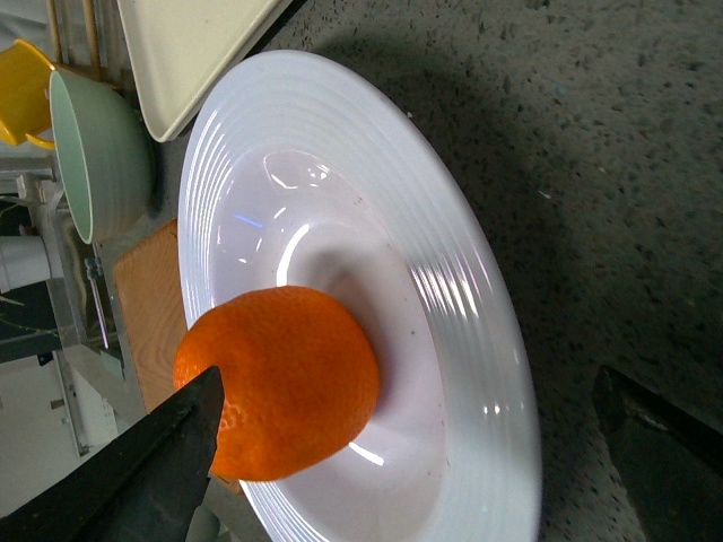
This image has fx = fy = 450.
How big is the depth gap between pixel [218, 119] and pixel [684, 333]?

85 mm.

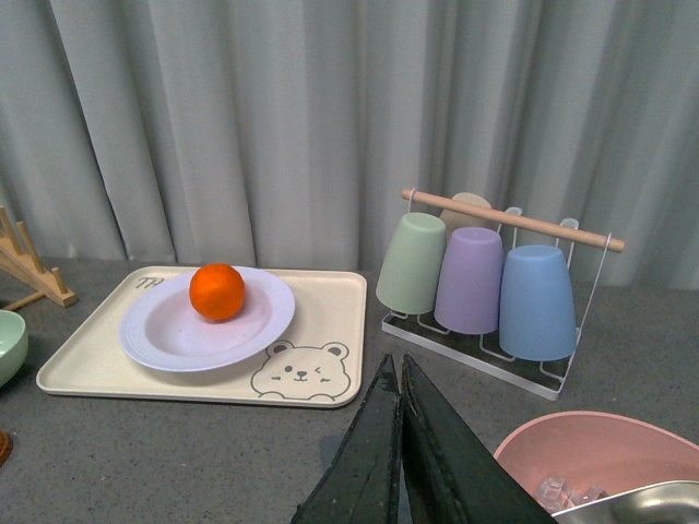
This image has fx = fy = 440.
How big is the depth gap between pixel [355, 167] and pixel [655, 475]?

319 mm.

